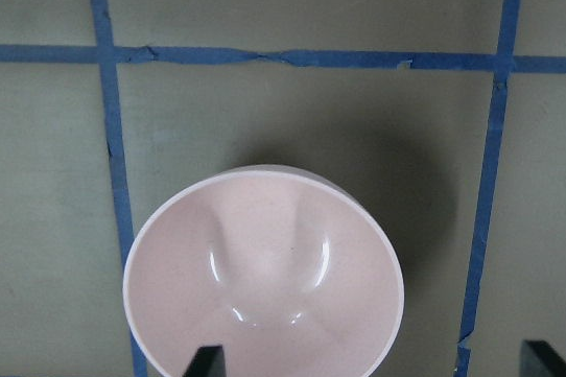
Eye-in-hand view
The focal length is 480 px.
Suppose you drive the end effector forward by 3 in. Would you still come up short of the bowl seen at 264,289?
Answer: yes
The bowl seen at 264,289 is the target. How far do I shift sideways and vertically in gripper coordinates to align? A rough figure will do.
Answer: The gripper should go 6 cm to the left and 3 cm down.
